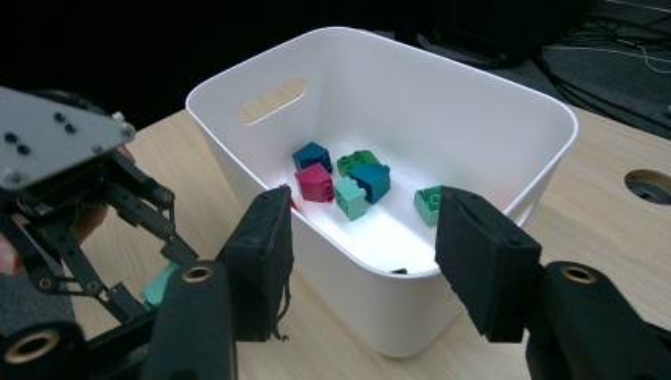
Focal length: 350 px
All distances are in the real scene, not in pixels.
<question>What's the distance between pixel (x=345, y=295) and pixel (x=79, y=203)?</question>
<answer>Roughly 17.6 cm</answer>
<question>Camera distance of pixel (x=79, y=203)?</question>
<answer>Roughly 21.4 cm</answer>
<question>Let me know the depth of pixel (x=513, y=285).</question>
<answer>Roughly 6.8 cm</answer>
